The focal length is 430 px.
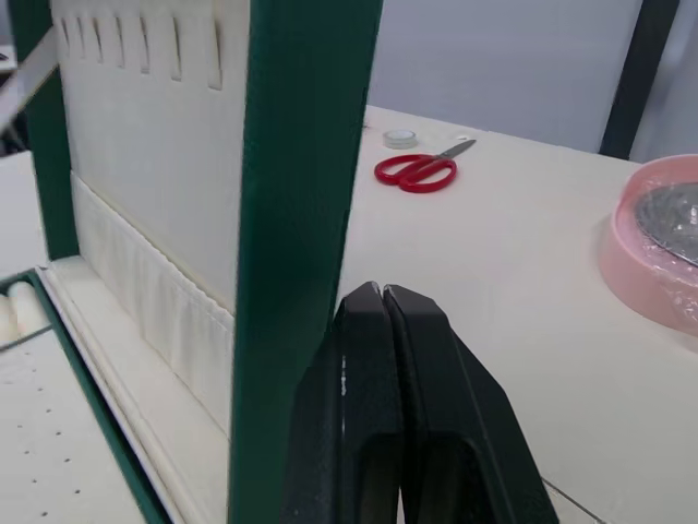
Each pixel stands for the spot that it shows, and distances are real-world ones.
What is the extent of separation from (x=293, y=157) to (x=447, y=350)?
0.143 feet

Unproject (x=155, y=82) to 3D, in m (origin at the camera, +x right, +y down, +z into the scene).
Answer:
(-0.067, -0.063, 0.147)

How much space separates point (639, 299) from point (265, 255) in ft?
0.920

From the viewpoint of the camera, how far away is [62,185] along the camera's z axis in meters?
0.247

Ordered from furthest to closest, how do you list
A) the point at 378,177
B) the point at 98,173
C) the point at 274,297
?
the point at 378,177 → the point at 98,173 → the point at 274,297

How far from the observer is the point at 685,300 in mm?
252

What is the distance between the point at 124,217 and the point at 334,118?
149 millimetres

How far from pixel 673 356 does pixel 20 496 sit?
33.3cm

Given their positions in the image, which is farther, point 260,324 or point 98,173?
point 98,173

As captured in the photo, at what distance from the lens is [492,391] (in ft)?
0.216

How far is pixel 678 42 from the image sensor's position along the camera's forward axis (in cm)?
76.8

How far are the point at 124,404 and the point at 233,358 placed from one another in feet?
0.314

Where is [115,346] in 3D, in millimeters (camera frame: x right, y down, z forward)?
(-102, 37, 185)

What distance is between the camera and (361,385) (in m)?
0.062

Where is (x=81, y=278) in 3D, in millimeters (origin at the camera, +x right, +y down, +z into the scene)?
(-147, 9, 234)

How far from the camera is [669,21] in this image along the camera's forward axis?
0.754 meters

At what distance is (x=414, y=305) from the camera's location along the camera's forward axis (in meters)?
0.080

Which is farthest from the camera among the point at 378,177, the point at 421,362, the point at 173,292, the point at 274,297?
the point at 378,177

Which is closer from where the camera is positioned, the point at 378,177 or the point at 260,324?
the point at 260,324

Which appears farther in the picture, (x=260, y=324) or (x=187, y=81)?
(x=187, y=81)

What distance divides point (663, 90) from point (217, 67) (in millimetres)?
999

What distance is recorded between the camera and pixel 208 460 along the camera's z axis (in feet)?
0.452

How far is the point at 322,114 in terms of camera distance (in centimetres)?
7.9
